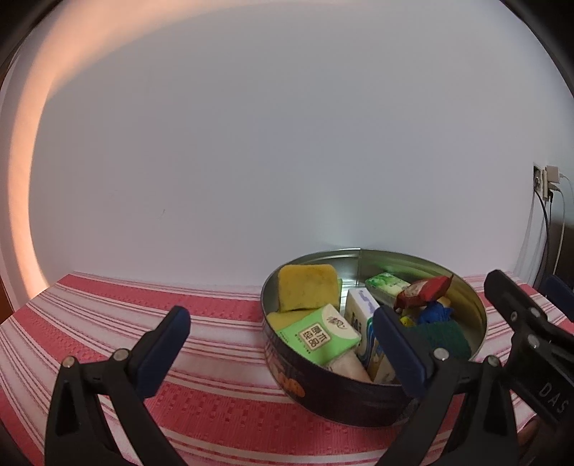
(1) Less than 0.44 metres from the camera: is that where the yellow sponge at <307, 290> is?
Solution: Yes
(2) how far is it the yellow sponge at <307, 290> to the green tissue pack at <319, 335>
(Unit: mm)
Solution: 77 millimetres
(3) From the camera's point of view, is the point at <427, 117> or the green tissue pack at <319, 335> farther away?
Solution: The point at <427, 117>
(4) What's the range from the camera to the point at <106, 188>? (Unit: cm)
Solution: 35.3 centimetres
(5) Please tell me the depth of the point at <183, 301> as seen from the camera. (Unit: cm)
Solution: 37.3 centimetres
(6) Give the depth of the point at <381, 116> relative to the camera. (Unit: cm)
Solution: 27.1 centimetres
